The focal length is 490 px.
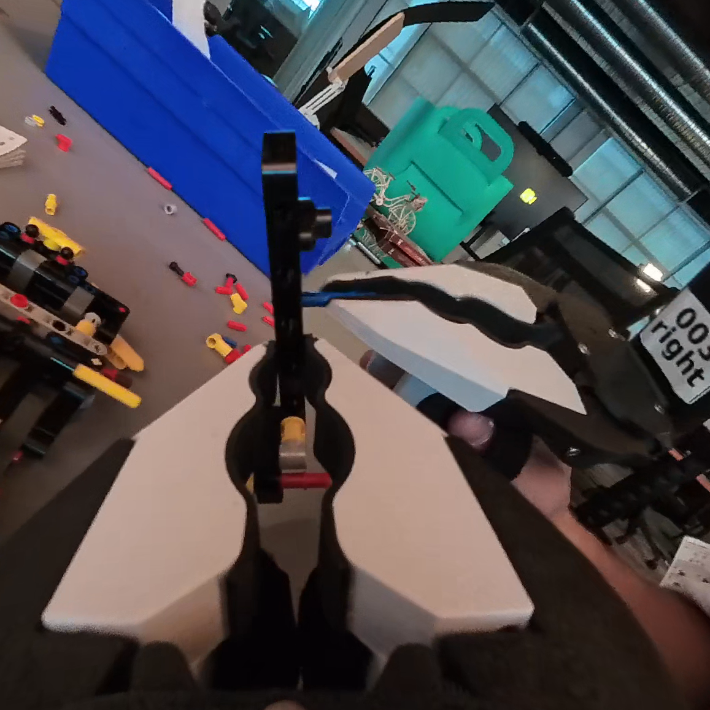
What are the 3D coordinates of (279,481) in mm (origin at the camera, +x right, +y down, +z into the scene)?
(-24, 38, 142)

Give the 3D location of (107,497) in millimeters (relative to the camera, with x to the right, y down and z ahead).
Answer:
(-42, 24, 75)

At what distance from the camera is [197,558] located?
0.067 meters

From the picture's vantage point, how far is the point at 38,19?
0.500 meters

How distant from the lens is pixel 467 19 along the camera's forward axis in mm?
1516

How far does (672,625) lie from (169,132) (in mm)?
499

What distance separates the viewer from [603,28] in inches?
213.12

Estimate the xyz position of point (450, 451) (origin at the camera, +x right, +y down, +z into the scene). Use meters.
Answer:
(0.016, 0.019, 0.094)

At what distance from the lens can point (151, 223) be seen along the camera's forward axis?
0.358 m

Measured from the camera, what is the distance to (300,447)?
5.41 inches

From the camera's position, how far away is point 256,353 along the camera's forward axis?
0.397 feet

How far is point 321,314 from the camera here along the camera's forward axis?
1.573ft

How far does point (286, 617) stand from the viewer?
19.0cm
